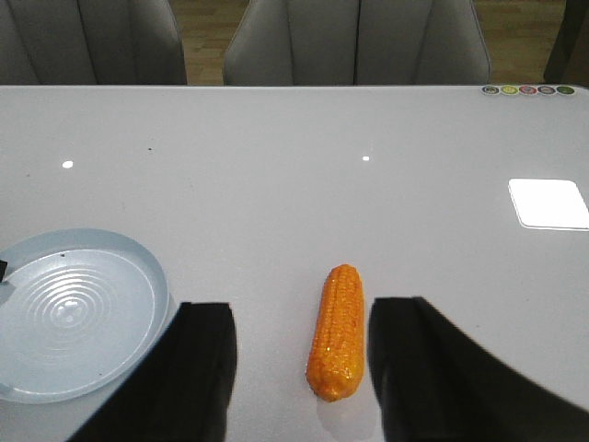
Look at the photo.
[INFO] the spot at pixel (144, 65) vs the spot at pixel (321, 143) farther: spot at pixel (144, 65)
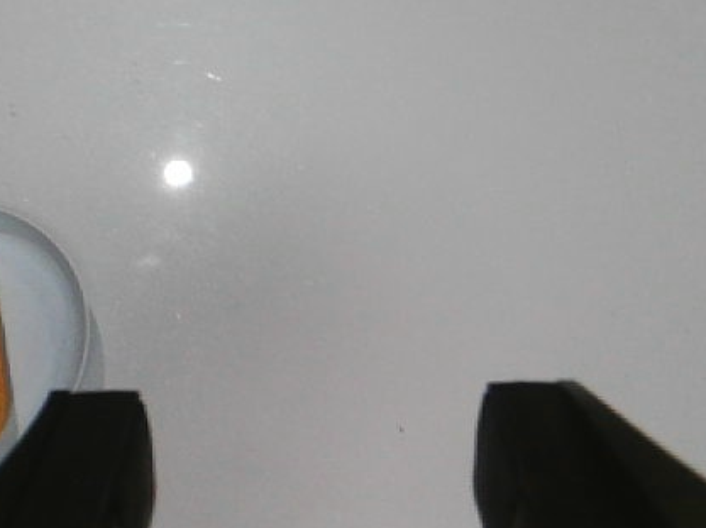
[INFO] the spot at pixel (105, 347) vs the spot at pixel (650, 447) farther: spot at pixel (105, 347)
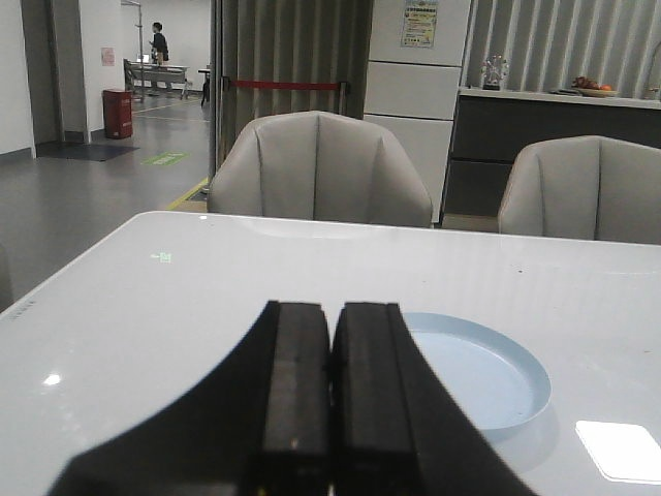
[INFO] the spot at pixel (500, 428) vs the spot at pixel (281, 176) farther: spot at pixel (281, 176)
